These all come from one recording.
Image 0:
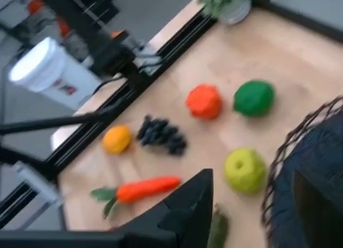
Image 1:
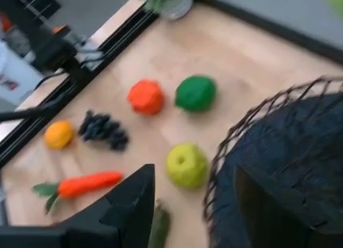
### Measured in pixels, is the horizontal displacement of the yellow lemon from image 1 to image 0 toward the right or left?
right

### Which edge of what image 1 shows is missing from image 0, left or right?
right

